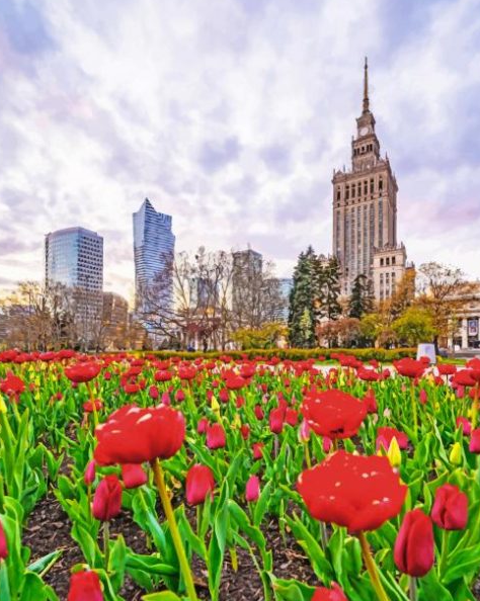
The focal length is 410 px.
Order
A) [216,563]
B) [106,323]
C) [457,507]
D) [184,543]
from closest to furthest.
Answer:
[457,507], [216,563], [184,543], [106,323]

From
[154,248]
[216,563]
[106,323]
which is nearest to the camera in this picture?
[216,563]

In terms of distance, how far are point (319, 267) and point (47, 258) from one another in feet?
105

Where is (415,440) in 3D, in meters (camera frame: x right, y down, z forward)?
(1.12, 0.89, 2.61)

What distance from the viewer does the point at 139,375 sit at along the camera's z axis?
203 inches

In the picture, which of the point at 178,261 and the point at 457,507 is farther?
the point at 178,261

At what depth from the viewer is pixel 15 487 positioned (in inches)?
81.5

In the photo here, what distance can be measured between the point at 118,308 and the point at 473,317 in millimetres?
57770

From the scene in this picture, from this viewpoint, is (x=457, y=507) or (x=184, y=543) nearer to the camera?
(x=457, y=507)

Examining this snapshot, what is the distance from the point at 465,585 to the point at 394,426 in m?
2.24

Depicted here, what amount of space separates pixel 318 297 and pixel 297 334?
4.84 meters

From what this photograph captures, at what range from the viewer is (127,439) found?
0.91 m

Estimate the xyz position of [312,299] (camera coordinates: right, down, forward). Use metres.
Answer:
(6.21, -0.05, 34.90)

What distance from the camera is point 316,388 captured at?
4.48 metres

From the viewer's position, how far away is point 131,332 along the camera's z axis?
116ft

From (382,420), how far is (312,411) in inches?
77.3

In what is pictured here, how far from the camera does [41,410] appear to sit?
140 inches

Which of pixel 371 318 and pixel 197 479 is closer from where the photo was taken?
pixel 197 479

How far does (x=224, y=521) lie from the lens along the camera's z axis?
4.63 ft

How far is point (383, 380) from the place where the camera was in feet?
18.7

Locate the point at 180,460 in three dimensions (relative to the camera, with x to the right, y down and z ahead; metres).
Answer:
(-0.35, 0.96, 2.46)

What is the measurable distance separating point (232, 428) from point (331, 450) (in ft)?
3.47

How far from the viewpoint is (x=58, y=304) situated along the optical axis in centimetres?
2964
